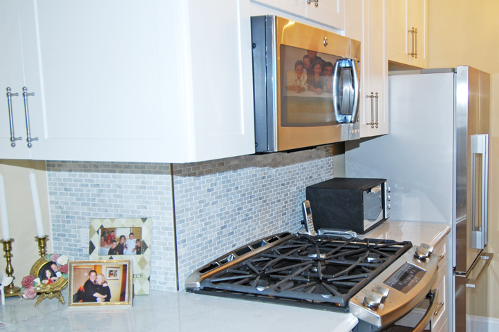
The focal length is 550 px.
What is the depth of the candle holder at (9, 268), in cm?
185.9
